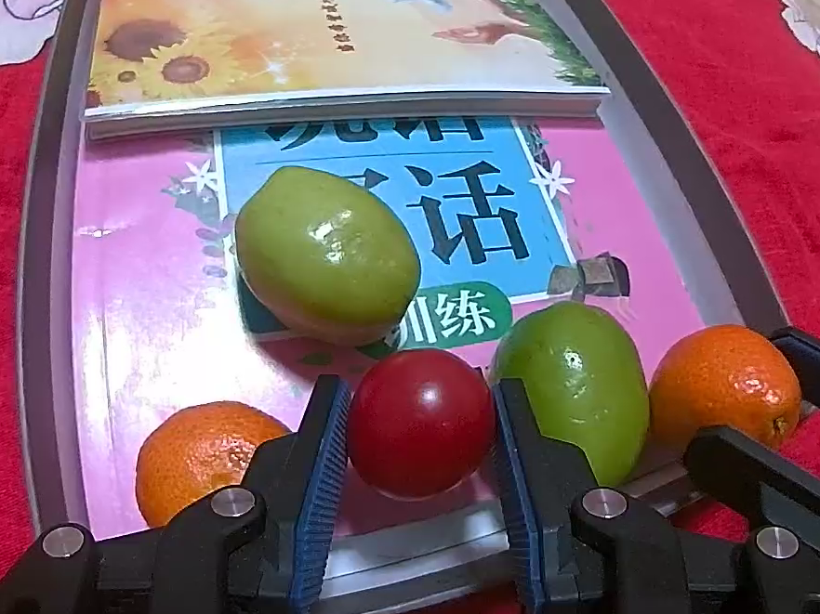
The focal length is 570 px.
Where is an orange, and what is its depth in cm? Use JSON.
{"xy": [201, 453], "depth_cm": 10.3}
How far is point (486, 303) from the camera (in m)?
0.177
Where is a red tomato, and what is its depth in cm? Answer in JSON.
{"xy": [421, 421], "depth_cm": 10.3}
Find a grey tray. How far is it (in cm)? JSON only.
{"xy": [52, 130], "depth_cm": 13.8}
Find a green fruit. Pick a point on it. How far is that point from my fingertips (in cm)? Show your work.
Where the fingertips would meet: at (424, 394), depth ~ 13.1 cm
Green fruit: at (328, 254), depth ~ 13.3 cm
Forward = object depth - fingertip depth = 13.3 - 13.1 = 0.2 cm
Right of the fingertips ~ -2.2 cm
Down from the fingertips ~ -3.3 cm
Distance = sqrt(forward**2 + right**2 + down**2) = sqrt(0.2**2 + (-2.2)**2 + (-3.3)**2) = 4.0 cm
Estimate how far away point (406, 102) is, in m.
0.201
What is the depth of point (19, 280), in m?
0.107
